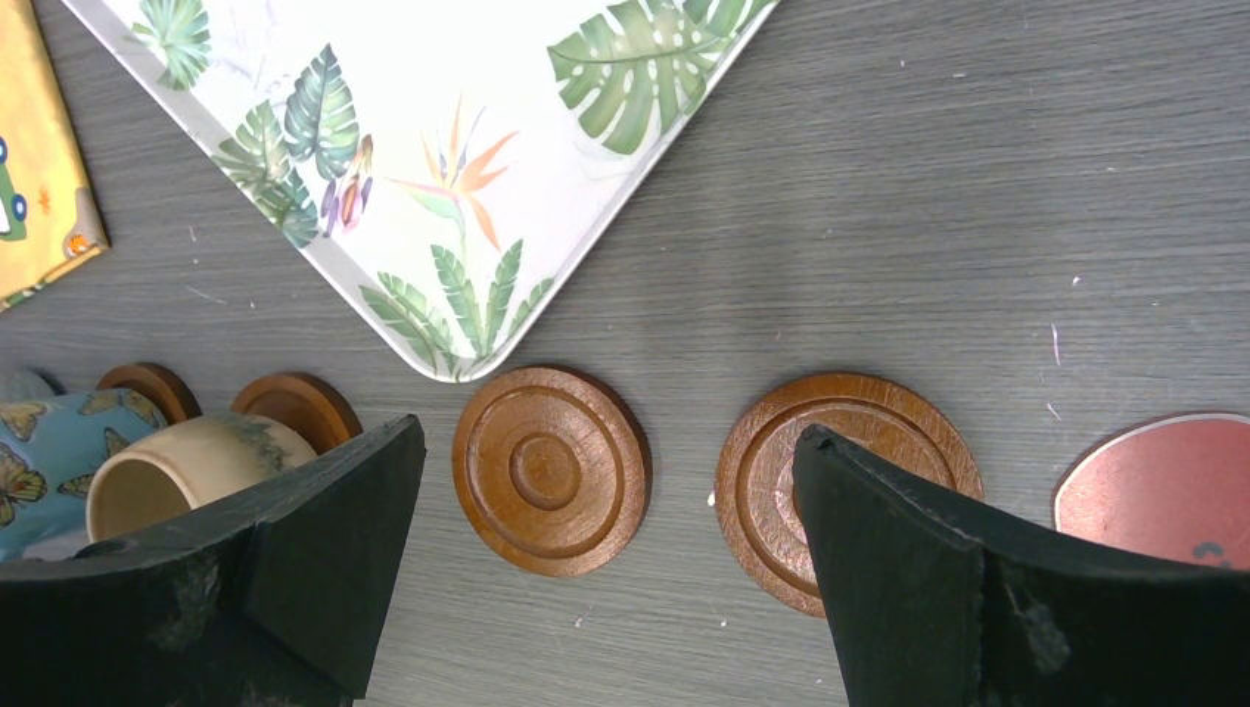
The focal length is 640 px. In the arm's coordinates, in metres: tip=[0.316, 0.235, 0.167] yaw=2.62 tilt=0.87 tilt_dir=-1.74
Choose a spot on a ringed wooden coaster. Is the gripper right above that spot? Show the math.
Ringed wooden coaster: pixel (549, 449)
Spot straight below the gripper: (736, 378)
Error right in the image ≈ -0.094 m
Error up in the image ≈ -0.039 m
Image right, in the arm's axes = (cos(yaw), sin(yaw)) = (cos(2.62), sin(2.62)) = (-0.867, 0.498)
Image up, in the arm's axes = (-sin(yaw), cos(yaw)) = (-0.498, -0.867)
Move = error right × image right + error up × image up = -0.094 × (-0.867, 0.498) + (-0.039) × (-0.498, -0.867) = (0.101, -0.013) m
New position = tip + move = (0.316, 0.235) + (0.101, -0.013) = (0.417, 0.222) m
Distance to move = √(0.101² + (-0.013)²) = 0.102 m
Lined up (within 0.02 m)? 0.102 ≥ 0.02, so no
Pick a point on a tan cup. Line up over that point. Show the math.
Tan cup: pixel (227, 449)
Spot straight below the gripper: (736, 378)
Error right in the image ≈ -0.238 m
Error up in the image ≈ -0.038 m
Image right, in the arm's axes = (cos(yaw), sin(yaw)) = (cos(2.62), sin(2.62)) = (-0.867, 0.498)
Image up, in the arm's axes = (-sin(yaw), cos(yaw)) = (-0.498, -0.867)
Move = error right × image right + error up × image up = -0.238 × (-0.867, 0.498) + (-0.038) × (-0.498, -0.867) = (0.225, -0.086) m
New position = tip + move = (0.316, 0.235) + (0.225, -0.086) = (0.541, 0.149) m
Distance to move = √(0.225² + (-0.086)²) = 0.241 m
Lined up already (within 0.02 m)? 0.241 ≥ 0.02, so no
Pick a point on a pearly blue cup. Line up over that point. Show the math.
Pearly blue cup: pixel (67, 430)
Spot straight below the gripper: (736, 378)
Error right in the image ≈ -0.378 m
Error up in the image ≈ -0.039 m
Image right, in the arm's axes = (cos(yaw), sin(yaw)) = (cos(2.62), sin(2.62)) = (-0.867, 0.498)
Image up, in the arm's axes = (-sin(yaw), cos(yaw)) = (-0.498, -0.867)
Move = error right × image right + error up × image up = -0.378 × (-0.867, 0.498) + (-0.039) × (-0.498, -0.867) = (0.347, -0.154) m
New position = tip + move = (0.316, 0.235) + (0.347, -0.154) = (0.663, 0.081) m
Distance to move = √(0.347² + (-0.154)²) = 0.380 m
Lined up already (within 0.02 m)? 0.380 ≥ 0.02, so no
